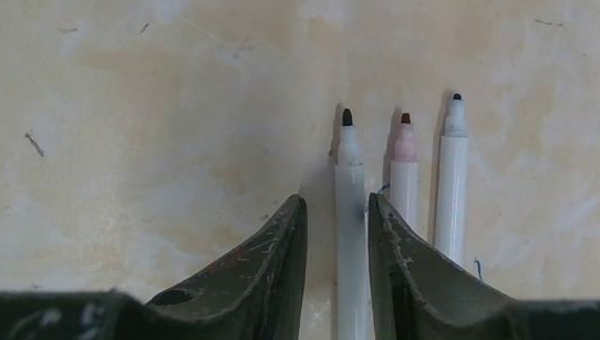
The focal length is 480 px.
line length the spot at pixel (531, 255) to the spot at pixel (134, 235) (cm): 14
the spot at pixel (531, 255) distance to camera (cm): 17
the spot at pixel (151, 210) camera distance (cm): 15
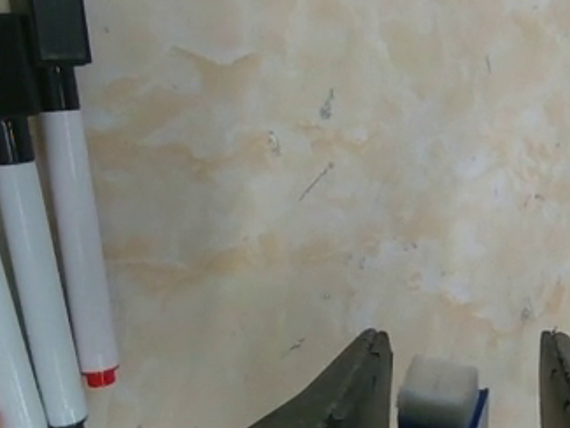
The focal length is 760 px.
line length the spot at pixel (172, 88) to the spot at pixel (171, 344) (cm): 7
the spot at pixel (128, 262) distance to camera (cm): 22
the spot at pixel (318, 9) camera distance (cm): 25
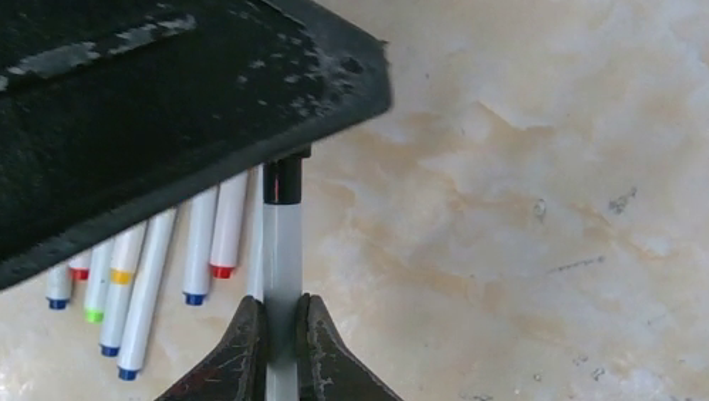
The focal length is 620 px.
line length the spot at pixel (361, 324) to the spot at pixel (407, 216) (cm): 4
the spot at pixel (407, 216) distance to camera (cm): 22
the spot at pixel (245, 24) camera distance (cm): 9
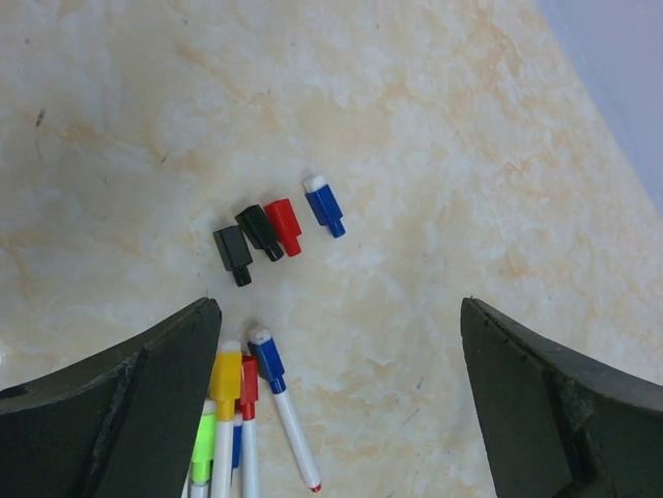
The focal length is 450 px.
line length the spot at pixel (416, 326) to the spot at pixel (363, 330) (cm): 5
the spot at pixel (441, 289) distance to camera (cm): 36
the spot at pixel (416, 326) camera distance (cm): 34
